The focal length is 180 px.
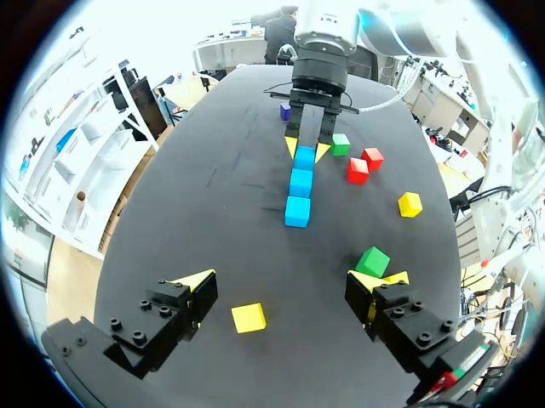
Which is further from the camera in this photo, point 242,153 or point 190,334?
point 242,153

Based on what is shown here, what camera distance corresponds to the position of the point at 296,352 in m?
0.166

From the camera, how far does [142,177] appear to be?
0.296m

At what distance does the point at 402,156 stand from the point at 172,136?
0.539 meters

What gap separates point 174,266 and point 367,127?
482 millimetres

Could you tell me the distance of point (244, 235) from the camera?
24.1 centimetres

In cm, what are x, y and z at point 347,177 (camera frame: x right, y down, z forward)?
(11.2, -5.2, 28.6)

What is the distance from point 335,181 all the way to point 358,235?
3.87 inches

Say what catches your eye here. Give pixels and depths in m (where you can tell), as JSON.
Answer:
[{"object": "lone yellow cube", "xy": [249, 317], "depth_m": 0.165}, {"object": "purple cube", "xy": [285, 111]}]

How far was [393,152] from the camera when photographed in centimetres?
32.7

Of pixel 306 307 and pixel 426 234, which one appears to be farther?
pixel 426 234

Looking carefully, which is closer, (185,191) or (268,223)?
(268,223)

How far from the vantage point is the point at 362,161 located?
0.269m

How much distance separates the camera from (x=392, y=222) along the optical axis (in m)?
0.250

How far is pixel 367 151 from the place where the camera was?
280 mm

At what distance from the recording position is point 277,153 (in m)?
0.315

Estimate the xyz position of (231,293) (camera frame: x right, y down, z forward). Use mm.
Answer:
(-63, 109, 203)

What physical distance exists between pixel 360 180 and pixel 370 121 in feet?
0.733
